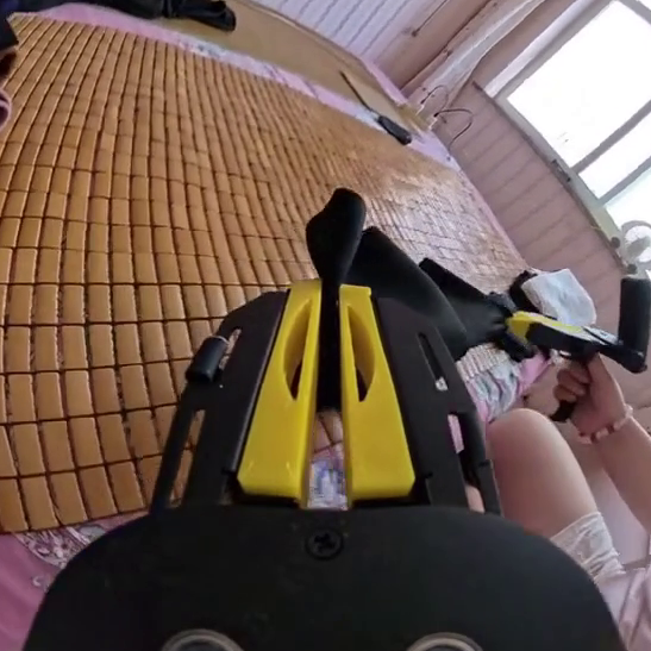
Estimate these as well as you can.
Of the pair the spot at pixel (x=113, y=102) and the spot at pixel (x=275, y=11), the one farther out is the spot at pixel (x=275, y=11).
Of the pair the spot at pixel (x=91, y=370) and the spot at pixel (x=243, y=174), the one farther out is the spot at pixel (x=243, y=174).
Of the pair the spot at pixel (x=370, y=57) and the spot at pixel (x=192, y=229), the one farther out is the spot at pixel (x=370, y=57).
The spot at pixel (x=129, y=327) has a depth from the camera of 28.5 cm.
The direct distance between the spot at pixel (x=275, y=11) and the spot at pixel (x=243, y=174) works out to 154.1 cm.
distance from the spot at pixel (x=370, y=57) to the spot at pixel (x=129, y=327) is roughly 232.4 cm
